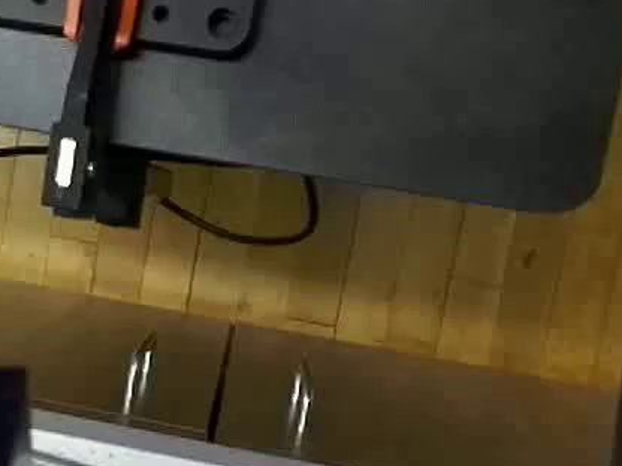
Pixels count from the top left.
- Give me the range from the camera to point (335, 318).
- 1.30 metres.
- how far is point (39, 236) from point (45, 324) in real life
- 0.34 metres.
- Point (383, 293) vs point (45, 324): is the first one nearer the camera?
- Nope.
